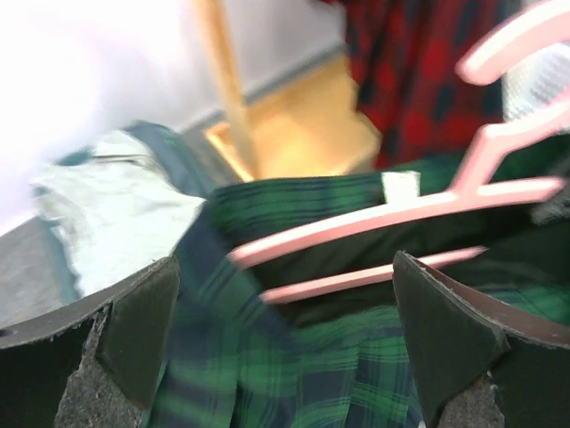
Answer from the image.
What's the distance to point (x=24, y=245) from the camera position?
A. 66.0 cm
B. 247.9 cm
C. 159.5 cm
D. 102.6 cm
A
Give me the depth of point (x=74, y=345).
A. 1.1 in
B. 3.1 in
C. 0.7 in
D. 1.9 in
B
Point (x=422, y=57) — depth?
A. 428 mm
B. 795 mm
A
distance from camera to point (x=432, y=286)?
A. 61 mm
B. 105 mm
B
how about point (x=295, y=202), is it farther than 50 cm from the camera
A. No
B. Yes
A
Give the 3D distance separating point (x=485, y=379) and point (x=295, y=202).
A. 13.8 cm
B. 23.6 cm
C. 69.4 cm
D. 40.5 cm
B
